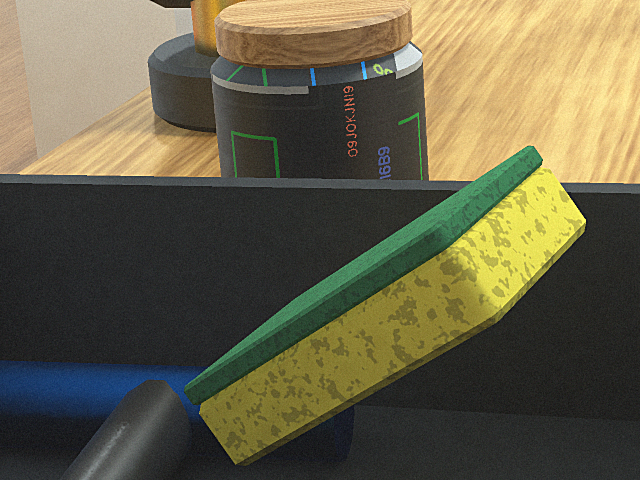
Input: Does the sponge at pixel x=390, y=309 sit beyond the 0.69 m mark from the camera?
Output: no
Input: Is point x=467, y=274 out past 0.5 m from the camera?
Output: no
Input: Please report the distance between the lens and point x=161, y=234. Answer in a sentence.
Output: Measured from the camera, point x=161, y=234 is 0.480 m away.
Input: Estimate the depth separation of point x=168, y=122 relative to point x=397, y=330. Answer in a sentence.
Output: Measured from the camera, point x=168, y=122 sits behind point x=397, y=330 by 0.476 m.
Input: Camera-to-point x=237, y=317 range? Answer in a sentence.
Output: From where the picture was taken, point x=237, y=317 is about 0.483 m away.
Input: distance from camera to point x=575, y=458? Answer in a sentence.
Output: The scene depth at point x=575, y=458 is 0.439 m.
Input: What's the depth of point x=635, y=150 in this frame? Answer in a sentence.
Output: The range from the camera to point x=635, y=150 is 0.725 m.
